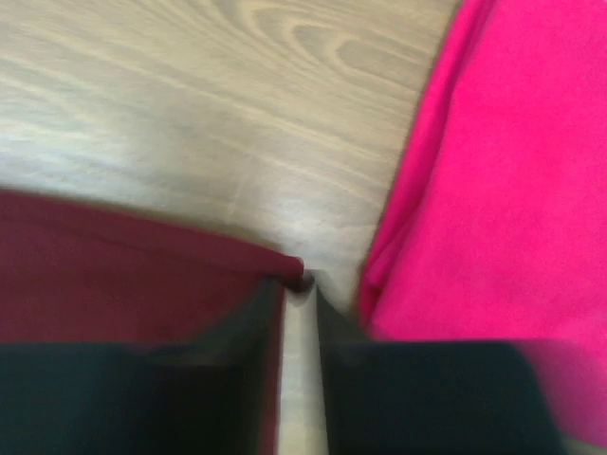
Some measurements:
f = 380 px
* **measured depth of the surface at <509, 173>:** 191 millimeters.
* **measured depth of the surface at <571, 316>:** 208 millimeters.
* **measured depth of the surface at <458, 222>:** 183 millimeters.
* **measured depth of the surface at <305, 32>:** 188 millimeters.
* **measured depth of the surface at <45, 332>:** 170 millimeters.
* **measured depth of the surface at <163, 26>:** 174 millimeters.
